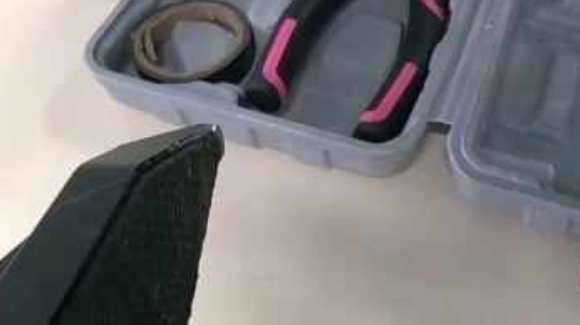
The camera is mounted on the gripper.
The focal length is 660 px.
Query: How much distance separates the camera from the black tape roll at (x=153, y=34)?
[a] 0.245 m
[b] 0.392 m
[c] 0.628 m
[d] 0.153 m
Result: [a]
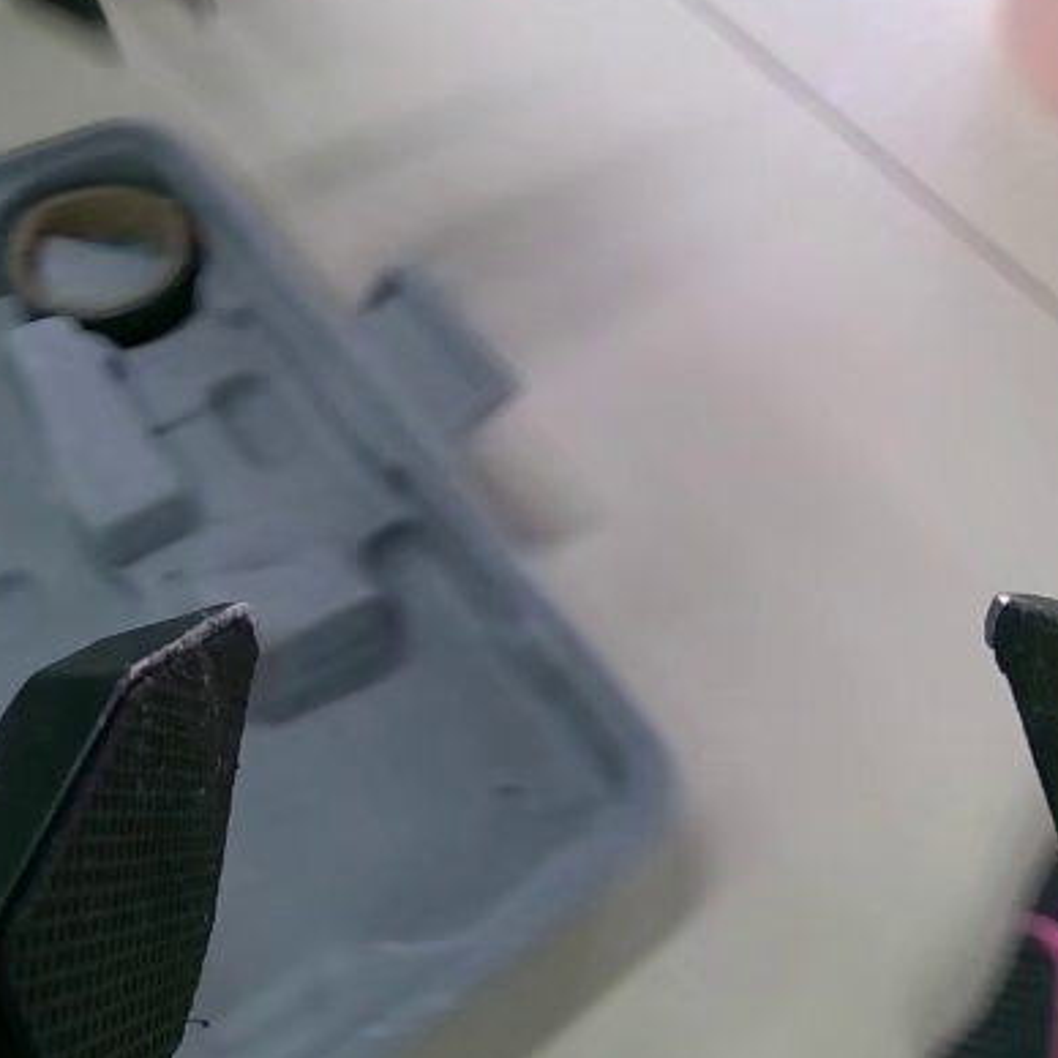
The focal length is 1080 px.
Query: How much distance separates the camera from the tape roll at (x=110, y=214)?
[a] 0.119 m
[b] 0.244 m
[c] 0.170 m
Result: [b]
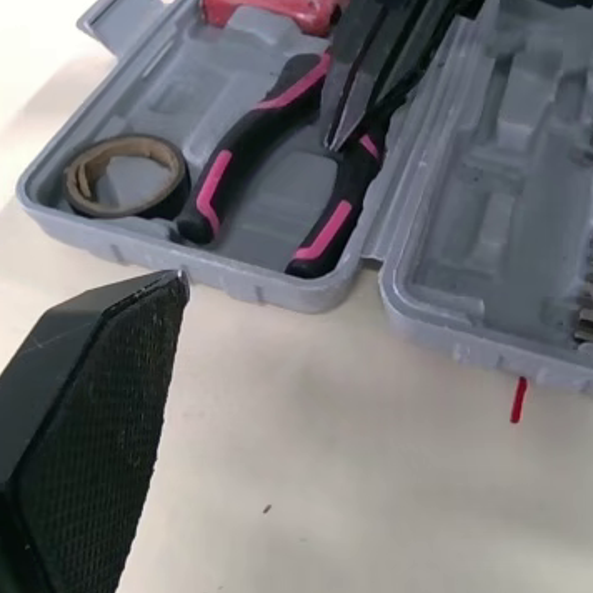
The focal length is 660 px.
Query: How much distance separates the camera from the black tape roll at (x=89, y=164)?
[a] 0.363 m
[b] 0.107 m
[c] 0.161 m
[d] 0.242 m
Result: [d]
